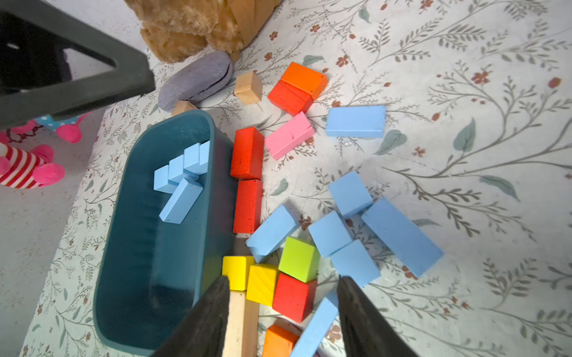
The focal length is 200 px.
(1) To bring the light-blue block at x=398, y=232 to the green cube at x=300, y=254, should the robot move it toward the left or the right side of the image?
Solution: left
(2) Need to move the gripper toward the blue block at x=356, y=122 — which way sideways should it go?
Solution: right
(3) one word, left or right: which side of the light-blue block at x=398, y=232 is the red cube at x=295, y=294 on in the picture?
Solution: left
